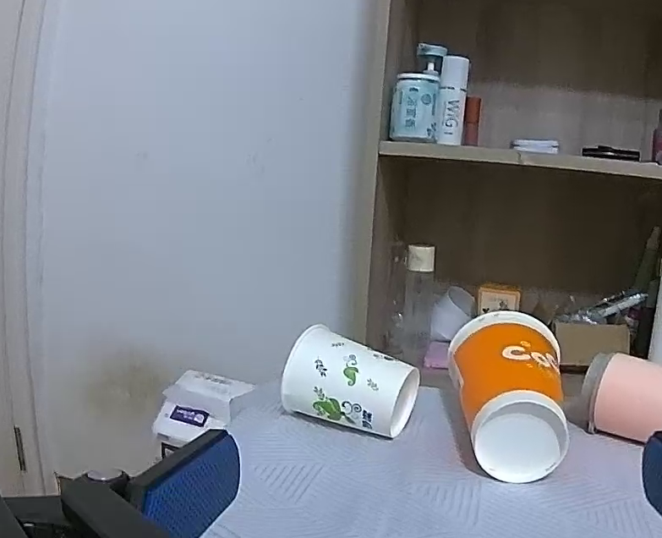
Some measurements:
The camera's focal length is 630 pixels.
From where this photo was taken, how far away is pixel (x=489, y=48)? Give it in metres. About 1.000m.
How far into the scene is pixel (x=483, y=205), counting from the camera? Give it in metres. About 1.029m.
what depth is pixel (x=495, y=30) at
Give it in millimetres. About 992mm.
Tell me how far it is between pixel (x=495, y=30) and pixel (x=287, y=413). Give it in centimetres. About 79.9cm.
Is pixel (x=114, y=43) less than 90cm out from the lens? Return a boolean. False
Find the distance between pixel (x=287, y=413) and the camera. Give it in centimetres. About 46.1cm.
